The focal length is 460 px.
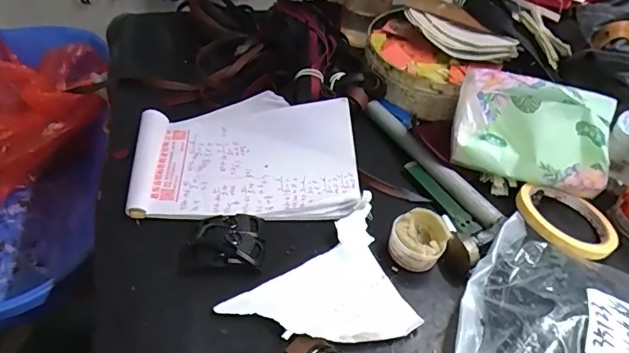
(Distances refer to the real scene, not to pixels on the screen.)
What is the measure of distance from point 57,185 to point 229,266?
555 millimetres

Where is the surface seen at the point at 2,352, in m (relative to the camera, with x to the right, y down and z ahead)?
(-0.493, 0.277, 0.721)

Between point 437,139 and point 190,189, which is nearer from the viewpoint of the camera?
point 190,189

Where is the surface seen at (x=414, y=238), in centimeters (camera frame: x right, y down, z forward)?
(8.6, 5.4, 39.3)

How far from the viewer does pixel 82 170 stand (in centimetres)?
76.9

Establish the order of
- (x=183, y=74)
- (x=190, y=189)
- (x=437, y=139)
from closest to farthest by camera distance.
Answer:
(x=190, y=189), (x=437, y=139), (x=183, y=74)

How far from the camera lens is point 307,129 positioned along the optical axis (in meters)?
0.475

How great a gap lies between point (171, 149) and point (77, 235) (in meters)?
0.377

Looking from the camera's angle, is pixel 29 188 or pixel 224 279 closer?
pixel 224 279

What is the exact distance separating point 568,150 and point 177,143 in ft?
1.268

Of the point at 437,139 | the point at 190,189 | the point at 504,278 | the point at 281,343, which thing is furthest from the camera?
the point at 437,139

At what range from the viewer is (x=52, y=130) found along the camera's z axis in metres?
0.702

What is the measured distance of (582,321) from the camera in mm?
326

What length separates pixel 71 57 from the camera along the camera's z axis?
2.386 ft

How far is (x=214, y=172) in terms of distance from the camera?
0.455m

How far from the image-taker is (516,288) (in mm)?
369

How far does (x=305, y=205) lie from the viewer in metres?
0.432

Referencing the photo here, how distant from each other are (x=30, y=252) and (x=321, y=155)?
0.501 m

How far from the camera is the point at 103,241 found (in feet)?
1.356

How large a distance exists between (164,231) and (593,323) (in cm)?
34.7

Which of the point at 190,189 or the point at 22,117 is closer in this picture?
the point at 190,189

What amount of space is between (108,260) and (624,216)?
0.483 metres

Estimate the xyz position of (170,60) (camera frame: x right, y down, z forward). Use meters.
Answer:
(-0.192, -0.155, 0.607)
